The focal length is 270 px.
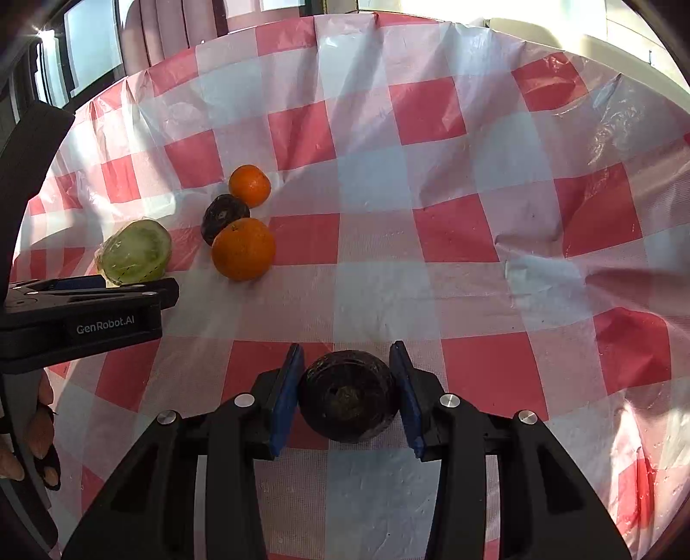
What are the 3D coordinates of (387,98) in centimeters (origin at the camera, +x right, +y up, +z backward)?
(3.4, 15.3, -17.5)

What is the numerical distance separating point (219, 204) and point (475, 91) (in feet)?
0.733

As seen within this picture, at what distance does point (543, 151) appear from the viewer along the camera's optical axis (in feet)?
0.406

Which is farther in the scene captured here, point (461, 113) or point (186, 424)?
point (461, 113)

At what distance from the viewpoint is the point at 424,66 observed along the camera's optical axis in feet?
0.500

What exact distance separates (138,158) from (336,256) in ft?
0.788

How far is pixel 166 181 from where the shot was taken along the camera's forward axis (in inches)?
8.57

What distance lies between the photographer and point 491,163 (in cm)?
15.1

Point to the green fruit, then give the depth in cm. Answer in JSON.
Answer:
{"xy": [136, 251], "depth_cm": 15.0}

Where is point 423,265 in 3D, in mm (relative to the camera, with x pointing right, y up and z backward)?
(50, 14, -166)

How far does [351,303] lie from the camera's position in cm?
15.2

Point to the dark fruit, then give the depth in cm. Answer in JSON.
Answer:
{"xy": [222, 217], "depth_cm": 17.9}

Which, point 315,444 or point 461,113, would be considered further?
point 461,113

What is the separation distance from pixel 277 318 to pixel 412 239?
0.107 m

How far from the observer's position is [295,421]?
4.37 inches

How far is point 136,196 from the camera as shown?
21.8cm

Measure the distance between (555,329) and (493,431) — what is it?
107 millimetres

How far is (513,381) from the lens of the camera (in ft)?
0.371

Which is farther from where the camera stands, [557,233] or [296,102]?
[296,102]
